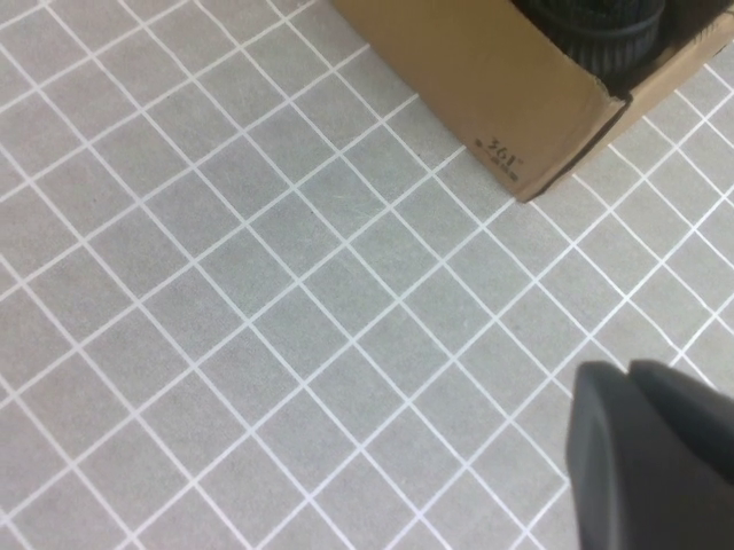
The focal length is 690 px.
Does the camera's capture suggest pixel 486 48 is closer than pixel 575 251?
Yes

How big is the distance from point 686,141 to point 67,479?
462mm

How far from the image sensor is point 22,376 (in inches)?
14.62

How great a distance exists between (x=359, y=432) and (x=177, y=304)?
0.128 metres

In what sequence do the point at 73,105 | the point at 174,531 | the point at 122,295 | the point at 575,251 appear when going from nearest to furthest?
the point at 174,531 → the point at 122,295 → the point at 73,105 → the point at 575,251

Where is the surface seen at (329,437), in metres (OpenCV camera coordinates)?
(-0.016, 0.088, 0.391)

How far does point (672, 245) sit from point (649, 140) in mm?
81

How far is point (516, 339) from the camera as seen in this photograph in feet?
1.414

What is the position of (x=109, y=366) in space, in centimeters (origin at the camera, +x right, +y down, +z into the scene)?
(-13.6, 4.6, 38.1)

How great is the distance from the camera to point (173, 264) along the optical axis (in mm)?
406

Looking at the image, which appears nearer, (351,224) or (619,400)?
(619,400)

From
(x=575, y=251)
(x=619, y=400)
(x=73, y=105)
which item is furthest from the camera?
(x=575, y=251)

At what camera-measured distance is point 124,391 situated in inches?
14.89

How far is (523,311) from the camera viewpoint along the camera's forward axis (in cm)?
43.8

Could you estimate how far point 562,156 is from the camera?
0.416 m

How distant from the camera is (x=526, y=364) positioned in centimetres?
42.7

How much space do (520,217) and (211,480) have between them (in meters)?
0.255

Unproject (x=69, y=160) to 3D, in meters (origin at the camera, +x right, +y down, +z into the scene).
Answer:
(-0.171, -0.072, 0.414)

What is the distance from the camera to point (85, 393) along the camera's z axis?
1.228ft

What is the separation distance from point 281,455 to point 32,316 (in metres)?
0.157

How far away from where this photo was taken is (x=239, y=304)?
40.5cm

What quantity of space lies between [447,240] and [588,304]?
0.100m
